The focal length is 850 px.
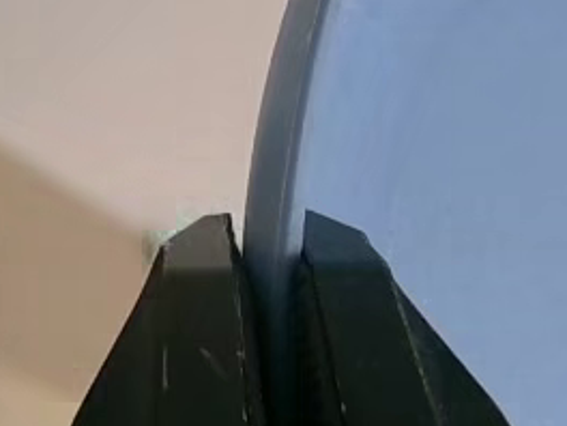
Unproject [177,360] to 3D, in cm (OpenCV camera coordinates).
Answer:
(-0.9, 1.2, 7.0)

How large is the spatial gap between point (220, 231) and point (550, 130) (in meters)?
0.087

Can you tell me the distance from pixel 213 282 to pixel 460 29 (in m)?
0.077

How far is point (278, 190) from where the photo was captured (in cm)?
8.3

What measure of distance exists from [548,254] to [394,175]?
42 mm

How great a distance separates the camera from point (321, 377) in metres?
0.071

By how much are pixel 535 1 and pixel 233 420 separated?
11.3 cm

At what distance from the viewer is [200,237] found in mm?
87

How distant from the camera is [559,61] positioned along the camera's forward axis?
158 millimetres

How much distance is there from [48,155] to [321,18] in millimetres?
524

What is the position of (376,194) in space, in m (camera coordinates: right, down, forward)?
(0.013, -0.003, 0.124)

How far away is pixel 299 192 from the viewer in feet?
0.272

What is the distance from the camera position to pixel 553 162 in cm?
15.6

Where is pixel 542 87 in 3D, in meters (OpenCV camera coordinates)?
(0.045, -0.022, 0.154)

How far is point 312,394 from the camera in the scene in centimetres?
7.2

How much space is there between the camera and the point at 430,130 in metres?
0.133

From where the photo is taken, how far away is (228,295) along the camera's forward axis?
3.02 inches
